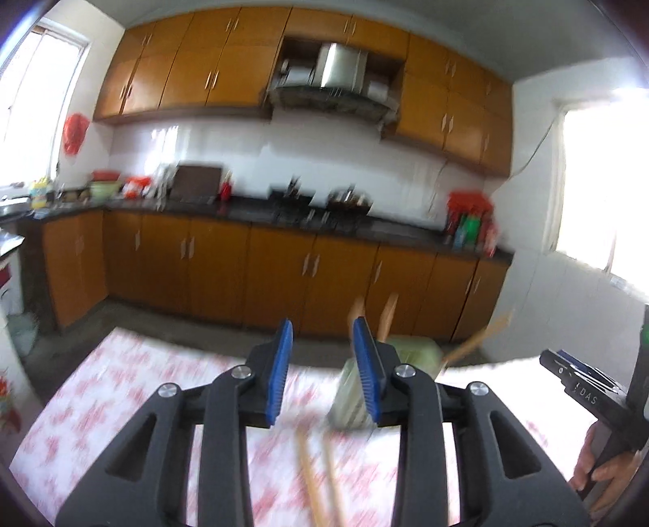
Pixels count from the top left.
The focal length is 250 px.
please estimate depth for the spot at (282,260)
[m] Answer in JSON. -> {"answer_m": 1.37}
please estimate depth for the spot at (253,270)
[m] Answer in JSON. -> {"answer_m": 1.37}
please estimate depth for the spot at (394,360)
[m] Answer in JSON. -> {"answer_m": 0.09}
